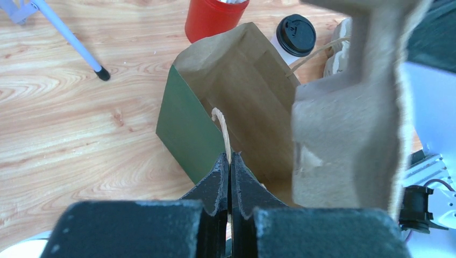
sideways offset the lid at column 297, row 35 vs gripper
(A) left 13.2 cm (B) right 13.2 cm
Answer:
B
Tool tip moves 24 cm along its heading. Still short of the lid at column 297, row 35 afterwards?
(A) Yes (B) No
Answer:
A
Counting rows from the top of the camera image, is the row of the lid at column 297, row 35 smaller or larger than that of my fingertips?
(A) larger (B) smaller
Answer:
B
